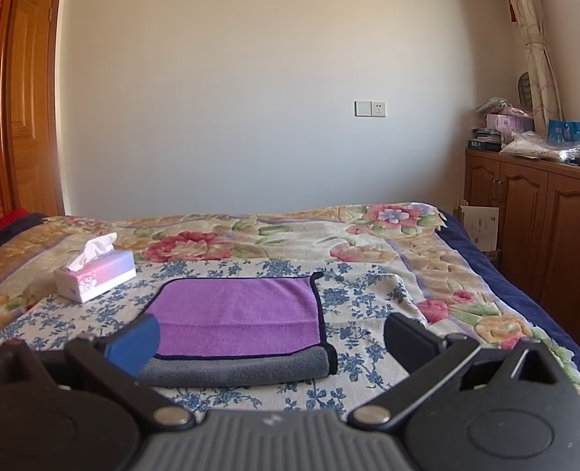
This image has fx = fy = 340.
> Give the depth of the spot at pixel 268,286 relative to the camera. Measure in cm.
approximately 58.8 cm
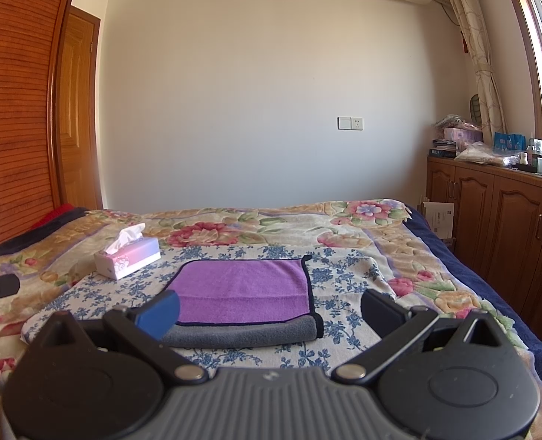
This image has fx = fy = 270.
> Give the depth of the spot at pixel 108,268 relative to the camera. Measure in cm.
approximately 53.3 cm
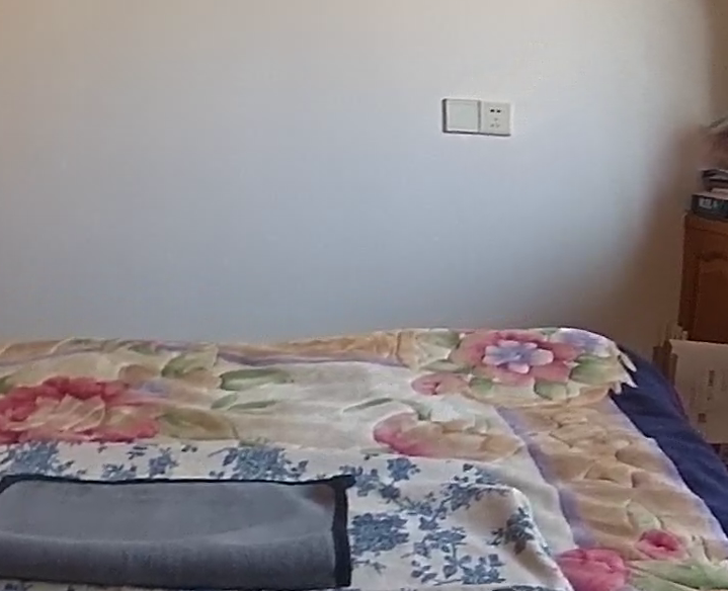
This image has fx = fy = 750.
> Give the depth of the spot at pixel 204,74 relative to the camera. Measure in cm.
approximately 173.7 cm
